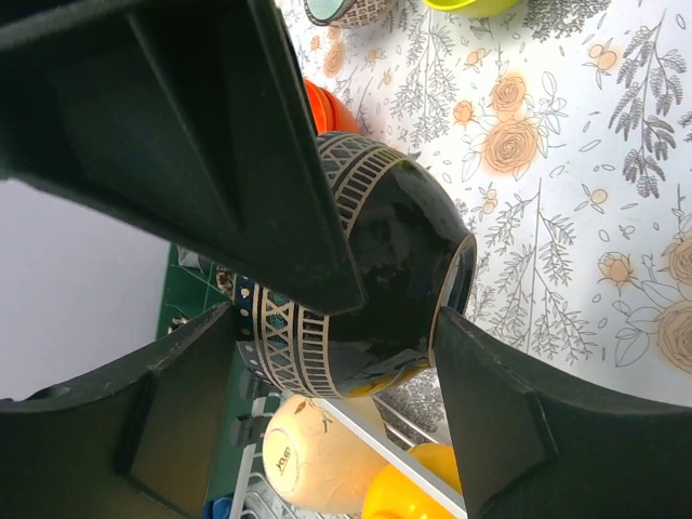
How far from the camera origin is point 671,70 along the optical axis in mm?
245

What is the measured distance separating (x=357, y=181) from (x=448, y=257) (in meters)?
0.039

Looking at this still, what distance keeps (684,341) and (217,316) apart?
0.250m

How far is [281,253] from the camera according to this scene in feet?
0.325

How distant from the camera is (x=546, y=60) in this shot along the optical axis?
301 mm

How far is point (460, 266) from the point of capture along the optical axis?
151 mm

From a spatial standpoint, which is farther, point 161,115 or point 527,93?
point 527,93

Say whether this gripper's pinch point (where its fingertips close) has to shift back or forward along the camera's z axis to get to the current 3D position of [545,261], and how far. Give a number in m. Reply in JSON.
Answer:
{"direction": "forward", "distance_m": 0.141}

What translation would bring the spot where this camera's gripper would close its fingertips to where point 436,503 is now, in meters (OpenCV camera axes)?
(0.057, 0.117, 0.088)

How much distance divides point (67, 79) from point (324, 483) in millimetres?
296

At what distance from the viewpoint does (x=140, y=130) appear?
85 mm

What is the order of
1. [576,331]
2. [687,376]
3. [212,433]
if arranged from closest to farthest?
[212,433]
[687,376]
[576,331]

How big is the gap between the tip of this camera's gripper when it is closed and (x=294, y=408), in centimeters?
20.3

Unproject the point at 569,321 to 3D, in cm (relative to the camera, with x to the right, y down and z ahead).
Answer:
(15.2, 3.8, 27.5)

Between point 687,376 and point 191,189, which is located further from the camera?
point 687,376

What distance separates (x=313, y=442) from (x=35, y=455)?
0.895 ft

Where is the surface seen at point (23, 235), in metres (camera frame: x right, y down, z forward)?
(-0.399, -0.036, 0.532)

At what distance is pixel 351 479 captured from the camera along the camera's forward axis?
30.4 centimetres

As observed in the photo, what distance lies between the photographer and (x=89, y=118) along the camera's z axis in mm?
84

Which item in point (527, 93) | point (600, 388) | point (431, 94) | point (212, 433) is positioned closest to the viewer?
point (600, 388)

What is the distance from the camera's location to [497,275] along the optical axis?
31.6cm

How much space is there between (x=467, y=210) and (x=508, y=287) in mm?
71

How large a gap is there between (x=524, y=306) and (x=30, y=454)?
0.980 ft

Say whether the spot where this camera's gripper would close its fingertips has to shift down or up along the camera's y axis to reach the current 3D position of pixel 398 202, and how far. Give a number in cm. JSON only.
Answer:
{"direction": "up", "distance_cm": 3.7}

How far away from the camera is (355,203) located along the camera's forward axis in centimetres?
13.3

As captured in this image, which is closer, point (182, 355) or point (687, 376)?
point (182, 355)

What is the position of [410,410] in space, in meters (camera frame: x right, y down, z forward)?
(0.063, 0.127, 0.365)
